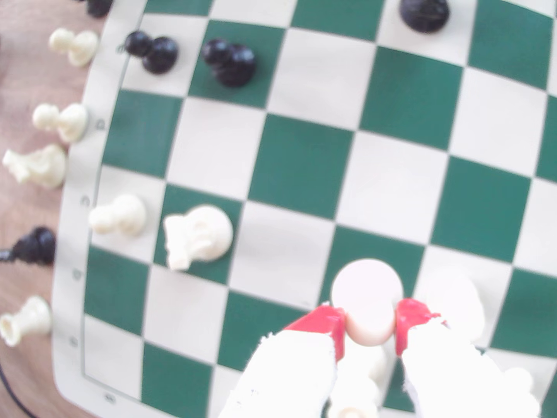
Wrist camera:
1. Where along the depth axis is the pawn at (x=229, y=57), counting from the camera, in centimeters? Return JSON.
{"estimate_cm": 16.6}
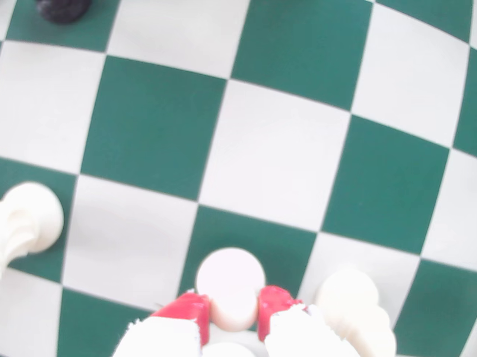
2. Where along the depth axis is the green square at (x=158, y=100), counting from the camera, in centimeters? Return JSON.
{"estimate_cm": 13.0}
